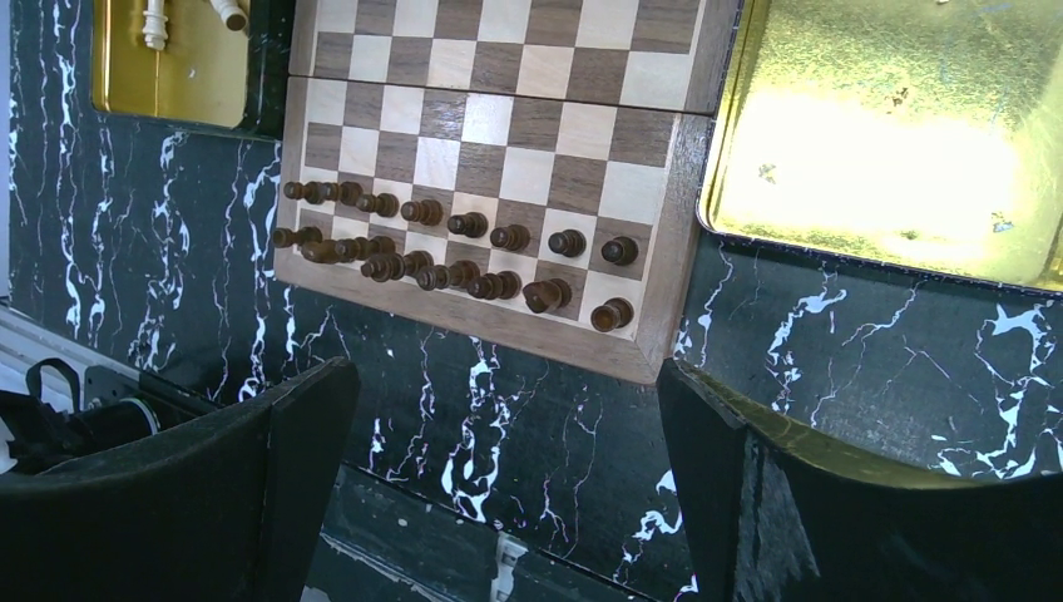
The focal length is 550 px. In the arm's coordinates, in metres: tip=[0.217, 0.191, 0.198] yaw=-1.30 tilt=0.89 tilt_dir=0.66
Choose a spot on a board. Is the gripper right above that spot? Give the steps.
Board: at (559, 163)
Where the gripper would land: (640, 319)
Gap right in the image: about -0.045 m
Gap up in the image: about 0.086 m
Image right, in the arm's axes = (cos(yaw), sin(yaw)) = (cos(-1.30), sin(-1.30)) = (0.267, -0.964)
Image up, in the arm's axes = (-sin(yaw), cos(yaw)) = (0.964, 0.267)
Move = gap right * image right + gap up * image up = -0.045 * (0.267, -0.964) + 0.086 * (0.964, 0.267) = (0.071, 0.066) m
Target = tip + move = (0.217, 0.191) + (0.071, 0.066) = (0.288, 0.257) m
Length of the move = sqrt(0.071^2 + 0.066^2) = 0.097 m
Lined up (within 0.02 m)? 0.097 >= 0.02, so no
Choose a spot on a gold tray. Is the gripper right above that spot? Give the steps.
Gold tray: at (888, 153)
Where the gripper would land: (640, 319)
Gap right in the image: about 0.115 m
Gap up in the image: about 0.082 m
Image right, in the arm's axes = (cos(yaw), sin(yaw)) = (cos(-1.30), sin(-1.30)) = (0.267, -0.964)
Image up, in the arm's axes = (-sin(yaw), cos(yaw)) = (0.964, 0.267)
Move = gap right * image right + gap up * image up = 0.115 * (0.267, -0.964) + 0.082 * (0.964, 0.267) = (0.110, -0.089) m
Target = tip + move = (0.217, 0.191) + (0.110, -0.089) = (0.327, 0.102) m
Length of the move = sqrt(0.110^2 + (-0.089)^2) = 0.141 m
Lined up (within 0.02 m)? 0.141 >= 0.02, so no
